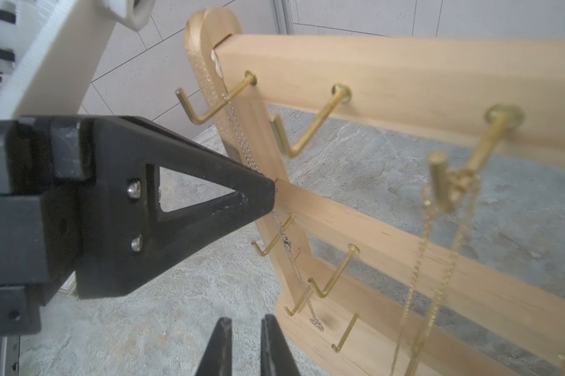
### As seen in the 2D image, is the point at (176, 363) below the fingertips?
yes

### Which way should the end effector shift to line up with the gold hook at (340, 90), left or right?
right

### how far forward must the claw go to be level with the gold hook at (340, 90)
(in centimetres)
approximately 2.8 centimetres

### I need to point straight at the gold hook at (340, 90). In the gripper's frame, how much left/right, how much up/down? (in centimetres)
3.0 centimetres right; 7.0 centimetres up

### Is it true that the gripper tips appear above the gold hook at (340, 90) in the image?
no

